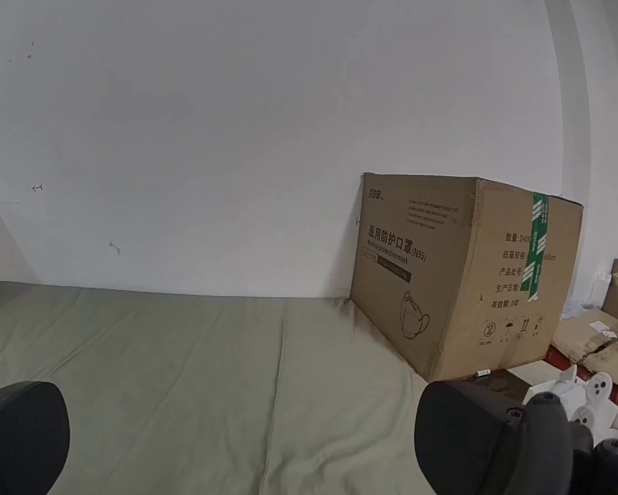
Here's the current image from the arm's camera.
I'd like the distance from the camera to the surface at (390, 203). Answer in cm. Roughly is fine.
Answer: 100 cm
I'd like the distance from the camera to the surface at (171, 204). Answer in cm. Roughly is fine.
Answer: 102 cm
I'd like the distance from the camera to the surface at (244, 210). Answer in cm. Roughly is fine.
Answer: 110 cm
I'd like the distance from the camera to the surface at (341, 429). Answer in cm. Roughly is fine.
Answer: 53 cm
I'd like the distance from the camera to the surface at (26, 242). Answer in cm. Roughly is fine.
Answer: 88 cm
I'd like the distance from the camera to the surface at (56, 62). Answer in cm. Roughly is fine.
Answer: 76 cm
